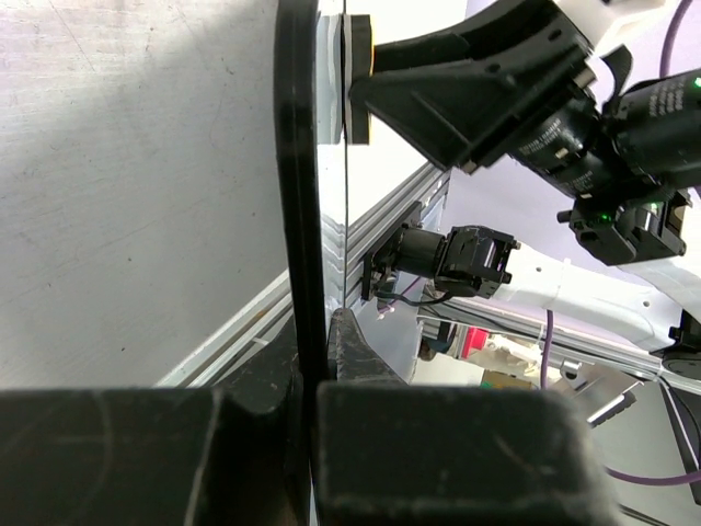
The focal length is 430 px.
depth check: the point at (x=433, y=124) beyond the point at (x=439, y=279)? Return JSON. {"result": false}
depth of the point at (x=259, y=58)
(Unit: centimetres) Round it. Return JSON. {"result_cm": 24}
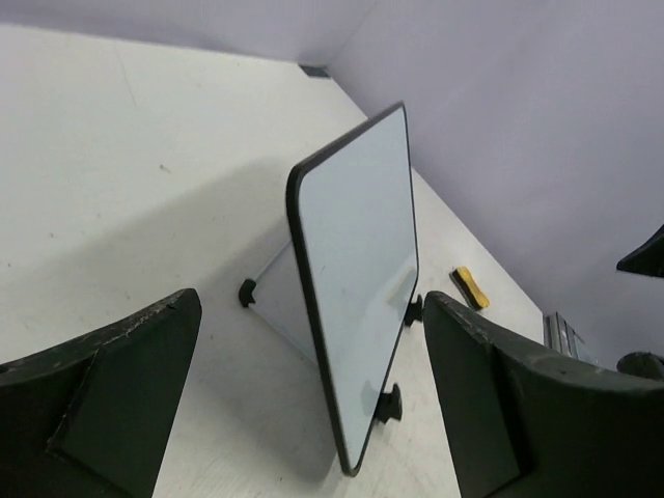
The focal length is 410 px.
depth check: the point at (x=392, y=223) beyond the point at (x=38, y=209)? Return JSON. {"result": true}
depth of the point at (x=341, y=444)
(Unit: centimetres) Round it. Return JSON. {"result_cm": 25}
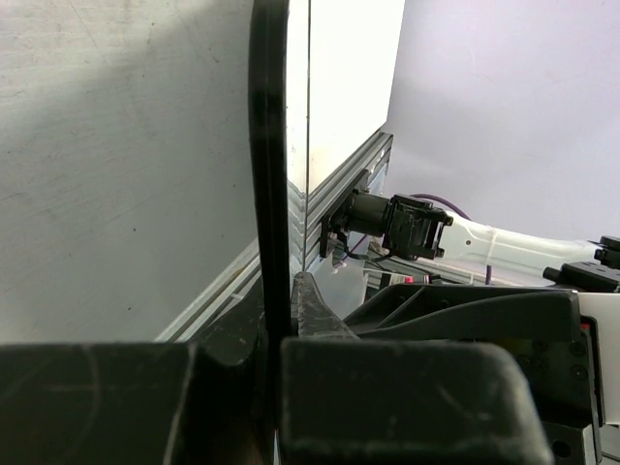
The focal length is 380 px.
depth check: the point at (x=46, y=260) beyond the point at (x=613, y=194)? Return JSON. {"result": false}
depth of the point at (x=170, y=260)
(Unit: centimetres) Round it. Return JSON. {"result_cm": 23}
